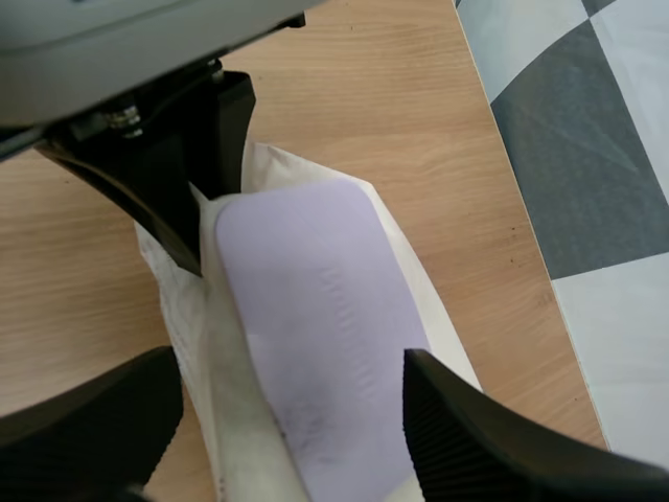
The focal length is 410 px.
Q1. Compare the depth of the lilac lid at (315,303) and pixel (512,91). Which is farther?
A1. pixel (512,91)

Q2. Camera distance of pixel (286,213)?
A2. 0.145 m

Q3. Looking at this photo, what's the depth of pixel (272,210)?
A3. 0.143 m

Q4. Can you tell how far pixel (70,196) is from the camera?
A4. 0.194 m

